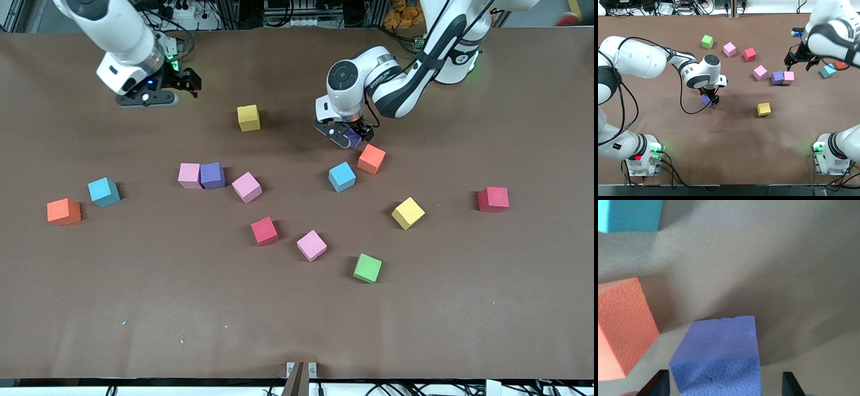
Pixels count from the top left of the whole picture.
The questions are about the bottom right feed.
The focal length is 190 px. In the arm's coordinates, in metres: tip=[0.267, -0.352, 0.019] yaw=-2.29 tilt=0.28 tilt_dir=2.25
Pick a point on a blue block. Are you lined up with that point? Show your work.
Blue block: at (622, 208)
Where the gripper would land: (726, 381)
Offset right in the picture: about -0.046 m
Offset up in the picture: about 0.131 m
Picture right, in the arm's axes = (cos(yaw), sin(yaw)) = (cos(-2.29), sin(-2.29)) = (-0.659, -0.752)
Picture up, in the arm's axes = (-sin(yaw), cos(yaw)) = (0.752, -0.659)
Move = offset right * picture right + offset up * picture up = -0.046 * (-0.659, -0.752) + 0.131 * (0.752, -0.659) = (0.129, -0.052) m
Target = tip + move = (0.267, -0.352) + (0.129, -0.052) = (0.396, -0.404) m
Length of the move = sqrt(0.129^2 + (-0.052)^2) = 0.139 m
Lined up (within 0.02 m)? 0.139 >= 0.02, so no
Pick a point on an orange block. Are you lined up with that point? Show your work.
Orange block: at (613, 331)
Where the gripper would land: (726, 381)
Offset right in the picture: about -0.071 m
Offset up in the picture: about 0.058 m
Picture right, in the arm's axes = (cos(yaw), sin(yaw)) = (cos(-2.29), sin(-2.29)) = (-0.659, -0.752)
Picture up, in the arm's axes = (-sin(yaw), cos(yaw)) = (0.752, -0.659)
Move = offset right * picture right + offset up * picture up = -0.071 * (-0.659, -0.752) + 0.058 * (0.752, -0.659) = (0.090, 0.015) m
Target = tip + move = (0.267, -0.352) + (0.090, 0.015) = (0.357, -0.337) m
Length of the move = sqrt(0.090^2 + 0.015^2) = 0.091 m
Lined up (within 0.02 m)? 0.091 >= 0.02, so no
